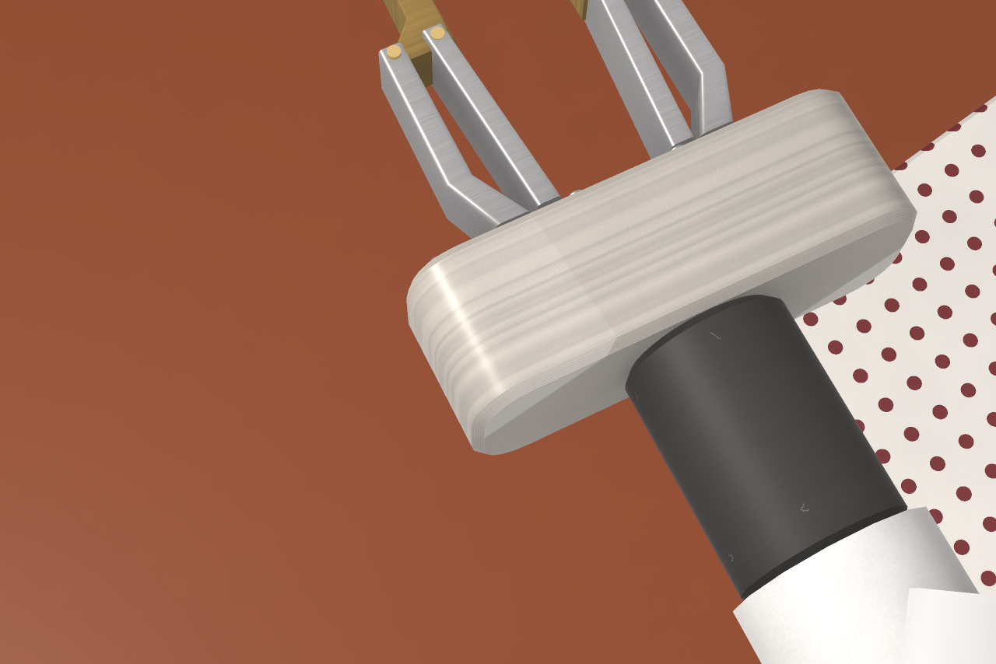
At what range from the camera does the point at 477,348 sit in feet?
1.557

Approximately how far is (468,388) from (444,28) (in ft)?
0.401

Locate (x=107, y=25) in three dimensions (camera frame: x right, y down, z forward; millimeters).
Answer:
(-405, -318, 1754)

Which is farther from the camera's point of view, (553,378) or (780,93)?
(780,93)

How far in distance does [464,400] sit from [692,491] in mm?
69

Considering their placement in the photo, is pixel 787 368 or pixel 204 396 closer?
pixel 787 368

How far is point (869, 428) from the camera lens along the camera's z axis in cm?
62.1

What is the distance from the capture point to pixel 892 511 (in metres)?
0.464

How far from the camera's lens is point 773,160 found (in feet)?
1.625

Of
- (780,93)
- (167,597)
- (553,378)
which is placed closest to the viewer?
(553,378)

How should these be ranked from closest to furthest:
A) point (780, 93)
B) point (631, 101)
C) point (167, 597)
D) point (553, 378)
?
point (553, 378), point (631, 101), point (167, 597), point (780, 93)

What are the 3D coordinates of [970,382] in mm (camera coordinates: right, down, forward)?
(176, 19, 628)

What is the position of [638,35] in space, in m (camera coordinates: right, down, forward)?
(0.044, -0.093, 0.527)

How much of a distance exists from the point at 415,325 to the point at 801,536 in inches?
5.10

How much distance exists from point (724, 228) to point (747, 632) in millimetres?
115

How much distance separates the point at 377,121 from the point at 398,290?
187 millimetres

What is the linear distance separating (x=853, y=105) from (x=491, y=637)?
66.0 cm

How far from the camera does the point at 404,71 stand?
0.522m

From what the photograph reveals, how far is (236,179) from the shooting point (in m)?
1.692

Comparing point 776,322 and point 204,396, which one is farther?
point 204,396

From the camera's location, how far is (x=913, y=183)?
2.155 ft

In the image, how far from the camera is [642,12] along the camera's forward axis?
547 millimetres

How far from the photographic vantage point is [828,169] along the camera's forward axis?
1.623 feet
